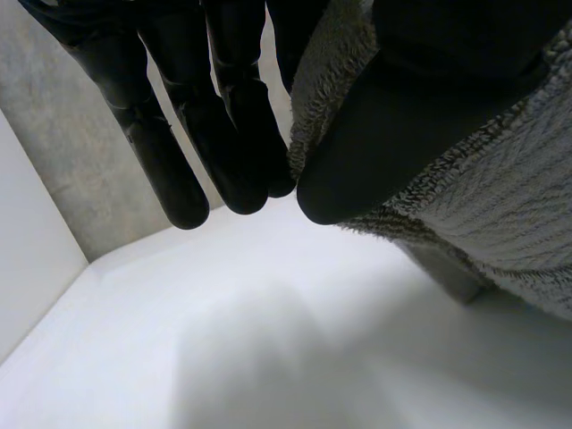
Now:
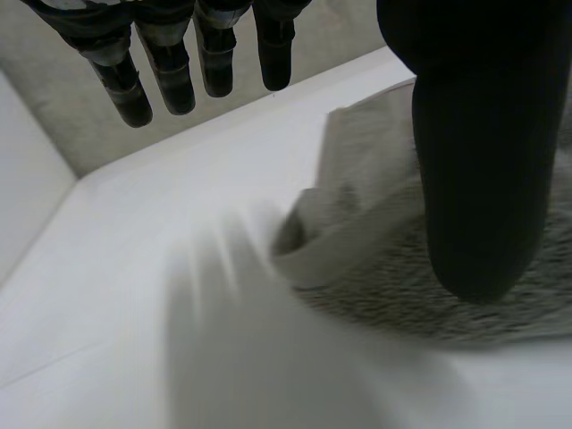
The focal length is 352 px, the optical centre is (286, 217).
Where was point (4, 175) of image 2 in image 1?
[6, 264]
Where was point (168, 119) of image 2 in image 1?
hidden
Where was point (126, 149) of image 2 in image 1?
[141, 232]
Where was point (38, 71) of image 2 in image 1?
[64, 158]
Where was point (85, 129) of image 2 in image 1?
[102, 212]
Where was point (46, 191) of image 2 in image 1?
[50, 278]
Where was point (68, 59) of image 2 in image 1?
[93, 146]
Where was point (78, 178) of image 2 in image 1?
[88, 262]
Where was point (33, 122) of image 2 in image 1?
[52, 206]
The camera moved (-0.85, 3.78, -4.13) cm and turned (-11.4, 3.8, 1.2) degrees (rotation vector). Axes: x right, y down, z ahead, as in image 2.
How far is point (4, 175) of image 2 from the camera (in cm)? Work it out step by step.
In image 1: (6, 264)
Lens distortion: small
Corrected for the turn = (6, 264) rotated by (11.4, -3.8, -1.2) degrees = (-31, 201)
Parallax in x = -31 - 4 = -35 px
Pixels from centre = -31 - 286 = -317 px
Depth = (focal length × move right - pixels from centre × move ahead) / parallax = (352 × (-0.85) - (-317) × (-4.13)) / (-35) = (-299.2 - 1309.21) / (-35) = -1608.41 / (-35) = 46.0 cm
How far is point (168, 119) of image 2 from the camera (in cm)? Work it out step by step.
In image 1: hidden, so can't triangulate
Depth ≈ 67.6 cm
